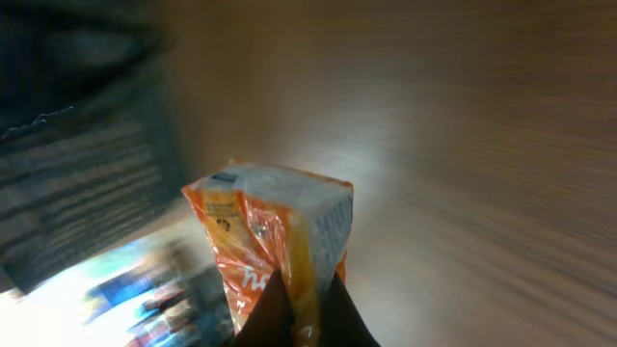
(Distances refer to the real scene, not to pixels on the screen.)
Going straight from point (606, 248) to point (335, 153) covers 0.122 m.
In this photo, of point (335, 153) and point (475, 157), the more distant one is point (335, 153).
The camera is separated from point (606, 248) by 0.103 m.
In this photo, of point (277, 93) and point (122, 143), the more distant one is point (122, 143).
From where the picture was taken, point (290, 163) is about 0.225 m away.
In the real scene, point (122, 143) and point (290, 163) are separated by 0.351 m, point to point.
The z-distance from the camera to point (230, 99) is 0.254 m.
